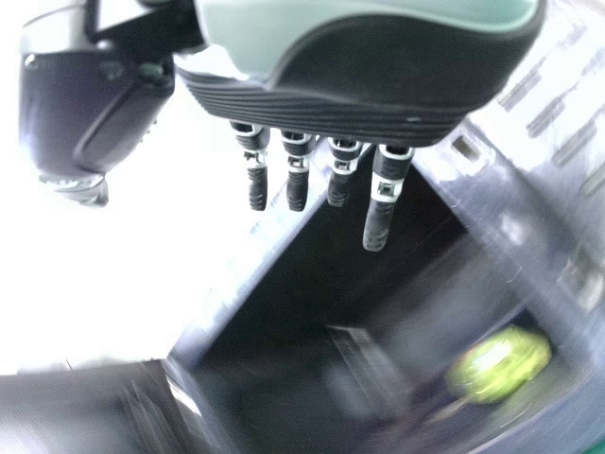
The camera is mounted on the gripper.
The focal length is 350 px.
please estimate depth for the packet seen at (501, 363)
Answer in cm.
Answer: 22.4 cm
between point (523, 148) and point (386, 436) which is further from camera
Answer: point (386, 436)
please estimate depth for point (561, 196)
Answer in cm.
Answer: 12.6 cm
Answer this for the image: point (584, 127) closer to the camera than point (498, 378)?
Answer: yes
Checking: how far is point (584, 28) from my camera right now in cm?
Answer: 12.1 cm
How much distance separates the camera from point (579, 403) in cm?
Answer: 12.4 cm
